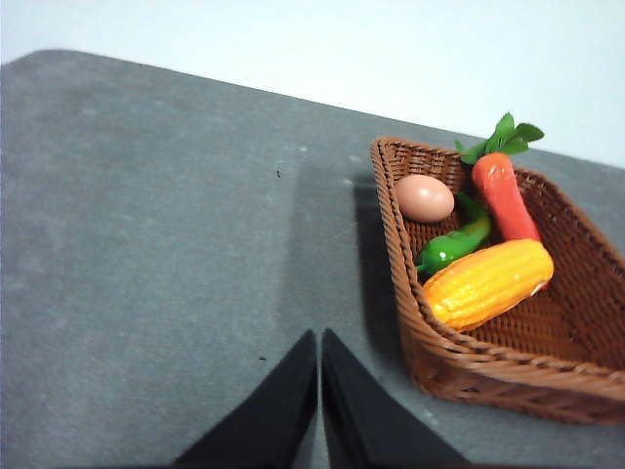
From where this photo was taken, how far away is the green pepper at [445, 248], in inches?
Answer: 13.4
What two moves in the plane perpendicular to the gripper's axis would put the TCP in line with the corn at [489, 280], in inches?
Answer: right: 4.4, then down: 2.4
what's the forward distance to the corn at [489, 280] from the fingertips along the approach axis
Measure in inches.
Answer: 6.4
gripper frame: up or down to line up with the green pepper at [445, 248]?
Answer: down
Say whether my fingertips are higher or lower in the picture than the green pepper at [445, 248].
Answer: lower
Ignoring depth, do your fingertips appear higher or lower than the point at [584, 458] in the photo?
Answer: higher
